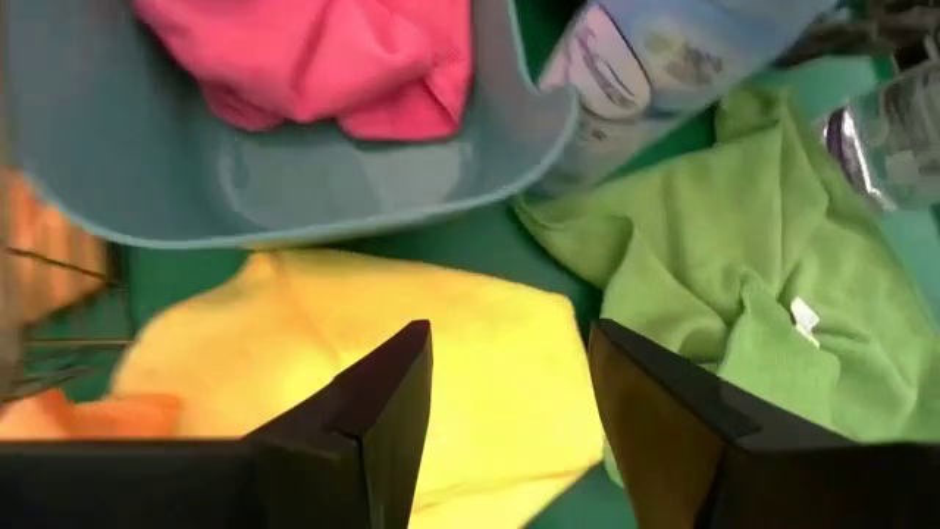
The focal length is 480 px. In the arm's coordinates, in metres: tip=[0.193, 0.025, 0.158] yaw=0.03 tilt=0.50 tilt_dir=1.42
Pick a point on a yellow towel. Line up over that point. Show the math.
Yellow towel: pixel (492, 360)
Going straight down, the gripper lands at: (464, 339)
Gap right in the image: about 0.014 m
Gap up in the image: about -0.010 m
Image right, in the arm's axes = (cos(yaw), sin(yaw)) = (cos(0.03), sin(0.03)) = (1.000, 0.030)
Image up, in the arm's axes = (-sin(yaw), cos(yaw)) = (-0.030, 1.000)
Move = gap right * image right + gap up * image up = 0.014 * (1.000, 0.030) + (-0.010) * (-0.030, 1.000) = (0.014, -0.010) m
Target = tip + move = (0.193, 0.025) + (0.014, -0.010) = (0.207, 0.015) m
Length of the move = sqrt(0.014^2 + (-0.010)^2) = 0.017 m
Lined up before the move (within 0.02 m)? 0.017 < 0.02, so yes
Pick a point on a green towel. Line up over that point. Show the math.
Green towel: pixel (735, 279)
Going straight down, the gripper lands at: (464, 339)
Gap right in the image: about 0.170 m
Gap up in the image: about 0.036 m
Image right, in the arm's axes = (cos(yaw), sin(yaw)) = (cos(0.03), sin(0.03)) = (1.000, 0.030)
Image up, in the arm's axes = (-sin(yaw), cos(yaw)) = (-0.030, 1.000)
Move = gap right * image right + gap up * image up = 0.170 * (1.000, 0.030) + 0.036 * (-0.030, 1.000) = (0.169, 0.041) m
Target = tip + move = (0.193, 0.025) + (0.169, 0.041) = (0.362, 0.066) m
Length of the move = sqrt(0.169^2 + 0.041^2) = 0.174 m
Lined up before the move (within 0.02 m)? 0.174 >= 0.02, so no
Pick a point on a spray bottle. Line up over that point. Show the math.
Spray bottle: pixel (661, 66)
Going straight down, the gripper lands at: (464, 339)
Gap right in the image: about 0.053 m
Gap up in the image: about 0.086 m
Image right, in the arm's axes = (cos(yaw), sin(yaw)) = (cos(0.03), sin(0.03)) = (1.000, 0.030)
Image up, in the arm's axes = (-sin(yaw), cos(yaw)) = (-0.030, 1.000)
Move = gap right * image right + gap up * image up = 0.053 * (1.000, 0.030) + 0.086 * (-0.030, 1.000) = (0.050, 0.088) m
Target = tip + move = (0.193, 0.025) + (0.050, 0.088) = (0.243, 0.113) m
Length of the move = sqrt(0.050^2 + 0.088^2) = 0.101 m
Lined up before the move (within 0.02 m)? 0.101 >= 0.02, so no
